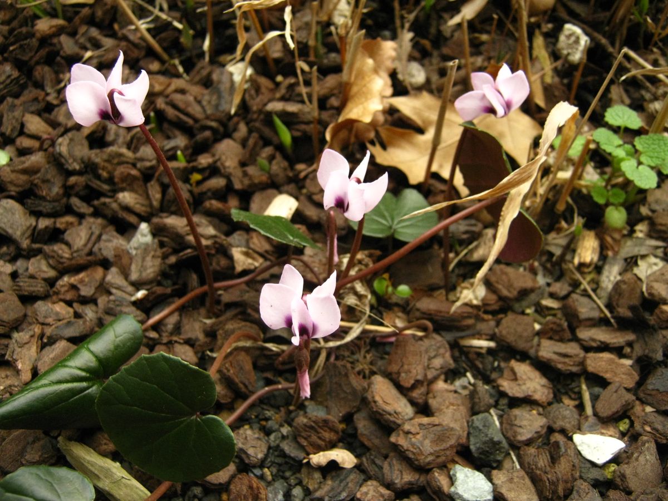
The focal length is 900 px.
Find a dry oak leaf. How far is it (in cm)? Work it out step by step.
Location: (420, 143)
Edge pixels: (367, 145), (540, 131)
Apparent size = sqrt((540 - 367)^2 + (145 - 131)^2) = 174 px
Actual size ≈ 7.5 cm
Depth = focal length * actual size / apparent size = 900 * 7.5 / 174 = 38.8 cm
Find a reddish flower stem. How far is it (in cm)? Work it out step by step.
Location: (186, 214)
Edge pixels: (143, 123), (212, 312)
Apparent size = sqrt((212 - 143)^2 + (312 - 123)^2) = 201 px
Actual size ≈ 7.0 cm
Depth = focal length * actual size / apparent size = 900 * 7.0 / 201 = 31.3 cm
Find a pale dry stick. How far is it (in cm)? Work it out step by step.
Location: (440, 121)
Edge pixels: (423, 193), (454, 59)
Apparent size = sqrt((454 - 423)^2 + (193 - 59)^2) = 138 px
Actual size ≈ 5.2 cm
Depth = focal length * actual size / apparent size = 900 * 5.2 / 138 = 33.9 cm
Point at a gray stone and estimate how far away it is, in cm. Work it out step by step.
Location: (486, 440)
Edge pixels: (476, 414), (496, 464)
Apparent size = sqrt((496 - 476)^2 + (464 - 414)^2) = 54 px
Actual size ≈ 1.9 cm
Depth = focal length * actual size / apparent size = 900 * 1.9 / 54 = 31.7 cm
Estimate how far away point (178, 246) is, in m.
0.357
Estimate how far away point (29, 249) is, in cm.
35.0
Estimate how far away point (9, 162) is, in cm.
36.5
